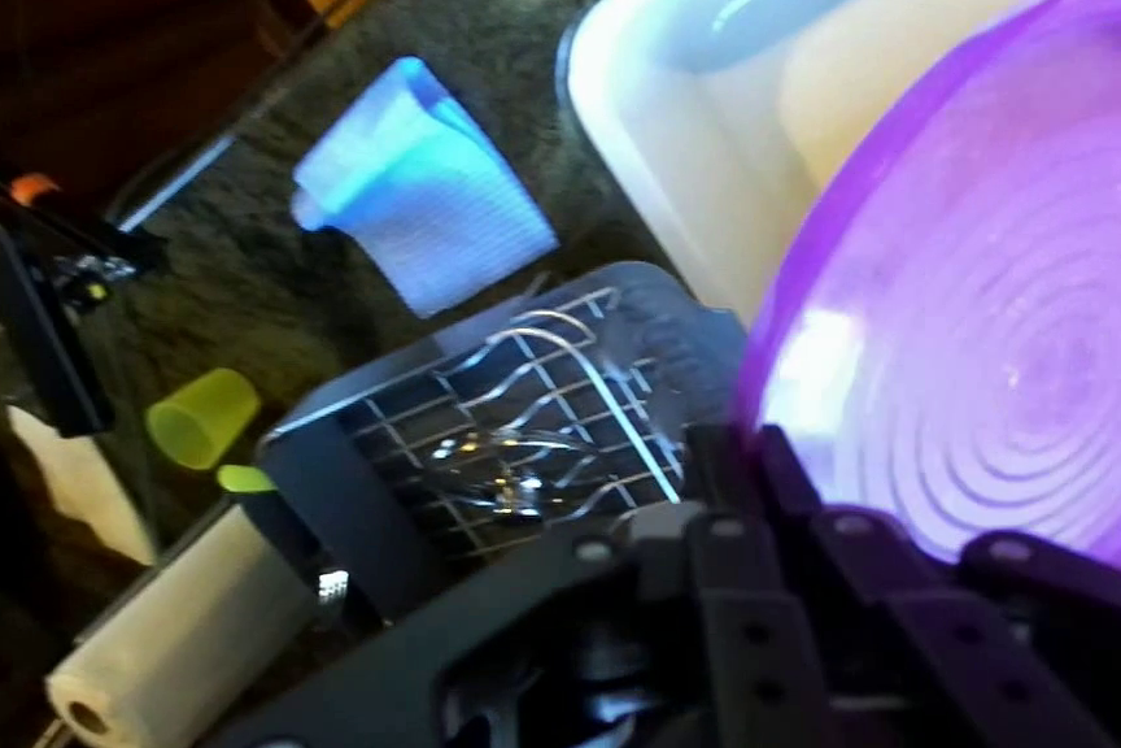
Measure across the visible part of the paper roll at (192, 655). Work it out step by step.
Actual span ~ 14.3 cm
Edges: (128, 593), (237, 699)
Span in pixels = sqrt((237 - 128)**2 + (699 - 593)**2) = 152 px
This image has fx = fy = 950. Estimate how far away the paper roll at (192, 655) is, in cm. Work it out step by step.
Distance from the camera = focal length * actual span / span in pixels = 950 * 14.3 / 152 = 89.4 cm
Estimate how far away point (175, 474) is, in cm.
107.5
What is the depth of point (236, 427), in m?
0.906
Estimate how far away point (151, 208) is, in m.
0.866
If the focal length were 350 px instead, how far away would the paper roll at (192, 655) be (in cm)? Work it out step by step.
Distance from the camera = focal length * actual span / span in pixels = 350 * 14.3 / 152 = 32.9 cm
